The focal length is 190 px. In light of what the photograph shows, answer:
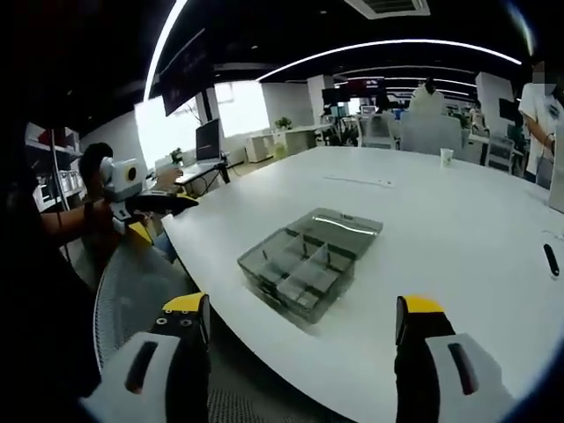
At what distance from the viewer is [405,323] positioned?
0.222ft

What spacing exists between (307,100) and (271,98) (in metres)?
1.542

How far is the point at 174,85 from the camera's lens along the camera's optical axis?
2.351 feet

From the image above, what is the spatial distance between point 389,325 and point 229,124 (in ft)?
17.576

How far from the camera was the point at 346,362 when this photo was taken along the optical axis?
0.527 ft

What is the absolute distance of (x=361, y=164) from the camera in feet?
2.668

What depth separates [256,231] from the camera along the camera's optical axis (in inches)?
18.02

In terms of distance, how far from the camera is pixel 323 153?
1.126 meters

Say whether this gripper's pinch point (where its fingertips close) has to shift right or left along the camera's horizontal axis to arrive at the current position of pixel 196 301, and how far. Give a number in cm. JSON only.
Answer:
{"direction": "left", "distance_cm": 7.3}

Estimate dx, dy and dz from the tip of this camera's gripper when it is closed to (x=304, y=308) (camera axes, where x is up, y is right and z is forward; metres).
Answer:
(-0.059, -0.002, 0.074)

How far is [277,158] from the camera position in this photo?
14.213 feet

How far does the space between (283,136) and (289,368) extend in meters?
4.266

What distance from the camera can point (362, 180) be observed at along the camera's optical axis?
2.089ft

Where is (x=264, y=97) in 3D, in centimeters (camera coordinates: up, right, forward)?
(357.7, -97.2, 486.8)

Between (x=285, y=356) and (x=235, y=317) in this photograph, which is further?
(x=235, y=317)

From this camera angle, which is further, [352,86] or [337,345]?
[352,86]

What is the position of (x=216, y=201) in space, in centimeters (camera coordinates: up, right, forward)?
(4.9, -32.7, 71.1)

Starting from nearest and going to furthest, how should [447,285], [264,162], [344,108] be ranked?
[447,285], [344,108], [264,162]

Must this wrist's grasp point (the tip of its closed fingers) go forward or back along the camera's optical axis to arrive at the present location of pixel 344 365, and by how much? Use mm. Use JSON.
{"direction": "forward", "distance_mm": 30}

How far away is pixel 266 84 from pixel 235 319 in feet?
20.465

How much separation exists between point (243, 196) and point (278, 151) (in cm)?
379.3

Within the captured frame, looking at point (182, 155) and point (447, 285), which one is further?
point (182, 155)

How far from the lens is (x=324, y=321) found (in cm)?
22.1

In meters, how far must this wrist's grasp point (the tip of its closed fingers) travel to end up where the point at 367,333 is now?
0.141

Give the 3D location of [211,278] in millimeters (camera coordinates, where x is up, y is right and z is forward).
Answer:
(-131, -170, 327)

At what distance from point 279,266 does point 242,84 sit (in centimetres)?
581.2

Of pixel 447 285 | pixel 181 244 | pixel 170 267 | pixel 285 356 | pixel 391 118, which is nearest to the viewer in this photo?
pixel 285 356
